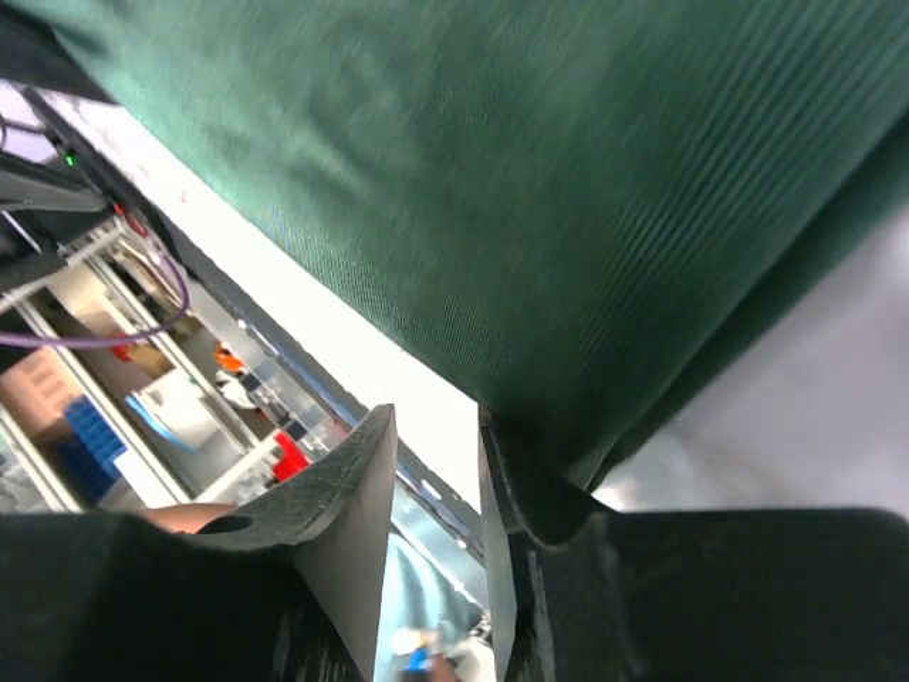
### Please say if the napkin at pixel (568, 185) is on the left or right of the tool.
For the napkin at pixel (568, 185), it's right.

